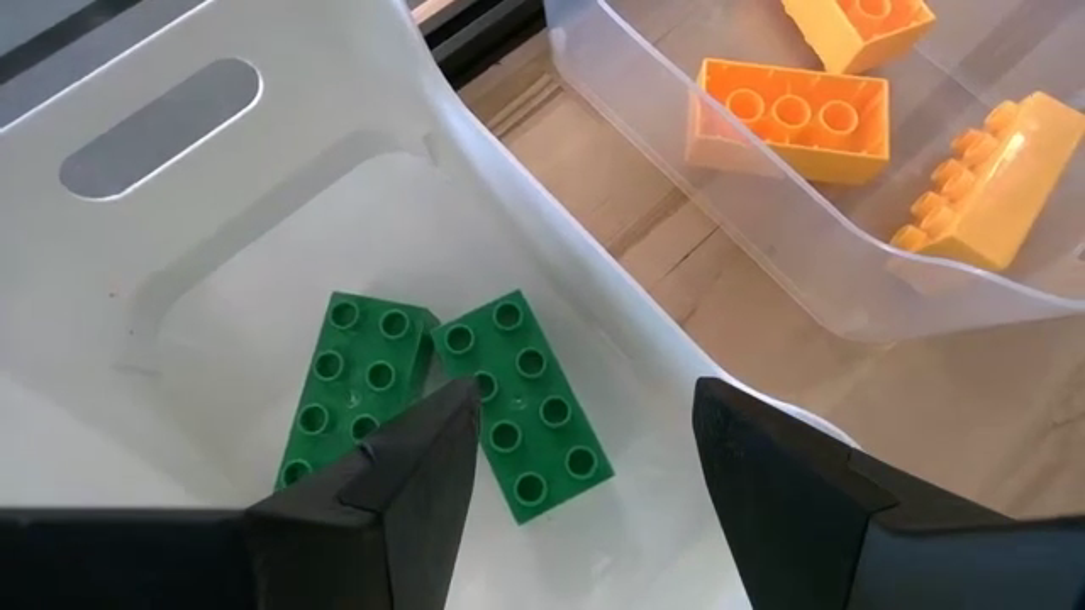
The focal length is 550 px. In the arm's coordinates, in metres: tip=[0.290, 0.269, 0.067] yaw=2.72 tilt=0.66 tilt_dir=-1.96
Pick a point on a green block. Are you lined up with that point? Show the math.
Green block: at (539, 443)
Spot straight below the gripper: (585, 432)
Gap right in the picture ≈ -0.014 m
Gap up in the picture ≈ -0.003 m
Picture right, in the arm's axes = (cos(yaw), sin(yaw)) = (cos(2.72), sin(2.72)) = (-0.912, 0.409)
Picture up, in the arm's axes = (-sin(yaw), cos(yaw)) = (-0.409, -0.912)
Move = gap right * picture right + gap up * picture up = -0.014 * (-0.912, 0.409) + (-0.003) * (-0.409, -0.912) = (0.014, -0.003) m
New position = tip + move = (0.290, 0.269) + (0.014, -0.003) = (0.304, 0.266) m
Length of the move = sqrt(0.014^2 + (-0.003)^2) = 0.014 m
Lined up (within 0.02 m)? 0.014 < 0.02, so yes
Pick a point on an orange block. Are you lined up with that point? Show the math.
Orange block: at (973, 217)
Spot straight below the gripper: (585, 432)
Gap right in the picture ≈ 0.121 m
Gap up in the picture ≈ 0.064 m
Picture right, in the arm's axes = (cos(yaw), sin(yaw)) = (cos(2.72), sin(2.72)) = (-0.912, 0.409)
Picture up, in the arm's axes = (-sin(yaw), cos(yaw)) = (-0.409, -0.912)
Move = gap right * picture right + gap up * picture up = 0.121 * (-0.912, 0.409) + 0.064 * (-0.409, -0.912) = (-0.137, -0.009) m
New position = tip + move = (0.290, 0.269) + (-0.137, -0.009) = (0.153, 0.260) m
Length of the move = sqrt((-0.137)^2 + (-0.009)^2) = 0.137 m
Lined up (within 0.02 m)? 0.137 >= 0.02, so no
